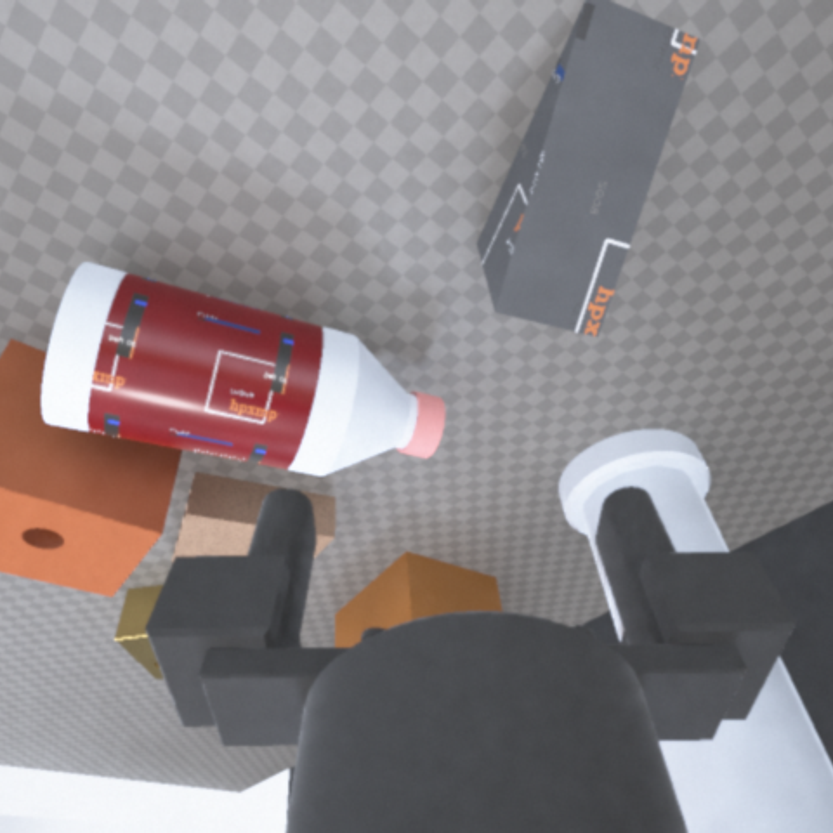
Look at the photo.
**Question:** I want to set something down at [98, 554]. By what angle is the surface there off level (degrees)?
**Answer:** 0 degrees.

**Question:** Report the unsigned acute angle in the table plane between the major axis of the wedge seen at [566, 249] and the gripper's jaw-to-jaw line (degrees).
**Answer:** 71 degrees.

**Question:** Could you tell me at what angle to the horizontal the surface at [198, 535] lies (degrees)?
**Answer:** 16 degrees.

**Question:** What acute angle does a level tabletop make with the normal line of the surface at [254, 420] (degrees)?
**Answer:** 71 degrees.

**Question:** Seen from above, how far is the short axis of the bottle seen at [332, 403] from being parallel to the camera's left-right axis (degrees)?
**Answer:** 63 degrees.

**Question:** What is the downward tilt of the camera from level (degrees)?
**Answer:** 44 degrees.

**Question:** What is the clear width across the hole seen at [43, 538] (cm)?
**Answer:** 1.6 cm.

